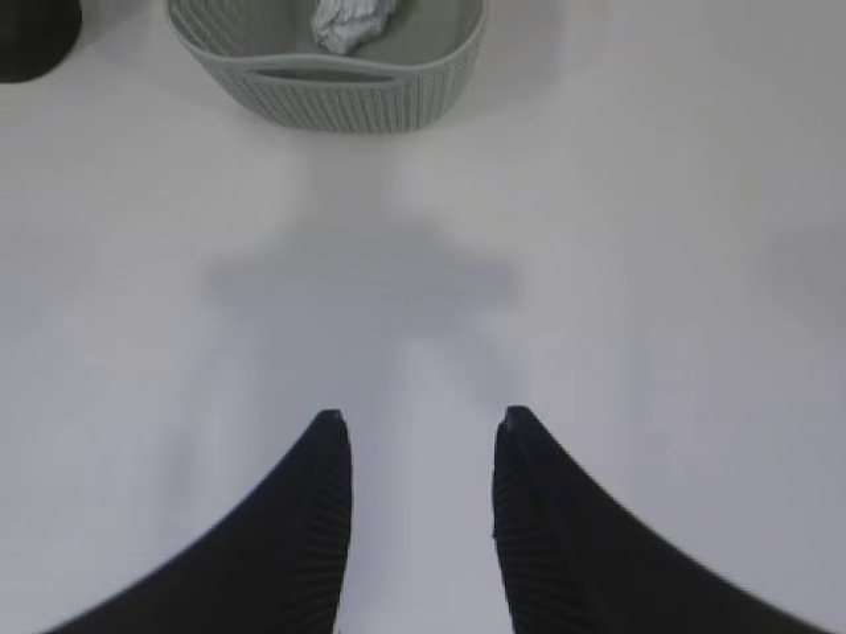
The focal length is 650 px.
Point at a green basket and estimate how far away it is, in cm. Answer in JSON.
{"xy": [332, 93], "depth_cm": 30.7}
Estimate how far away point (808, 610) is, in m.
0.323
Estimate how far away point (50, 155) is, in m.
0.377
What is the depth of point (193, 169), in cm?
37.4
